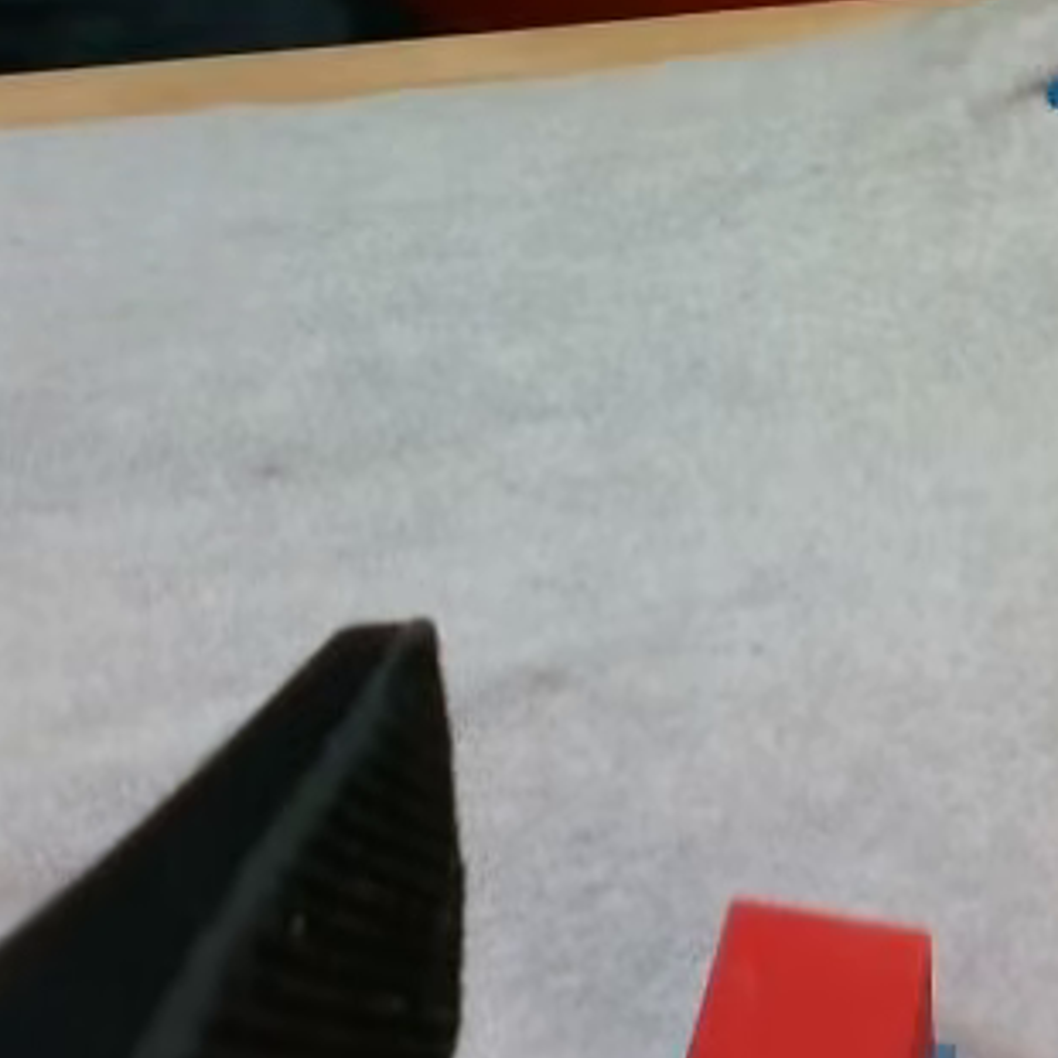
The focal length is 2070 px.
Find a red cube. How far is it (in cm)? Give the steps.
Pixel: (807, 1008)
Endpoints: (704, 998), (930, 998)
Apparent size = 930 − 704 = 226 px
Physical size ≈ 4.2 cm
Distance = focal length × physical size ÷ apparent size = 2070 × 4.2 ÷ 226 = 38.5 cm
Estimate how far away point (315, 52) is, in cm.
78.8
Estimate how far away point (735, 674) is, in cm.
54.7
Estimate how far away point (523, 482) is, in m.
0.61
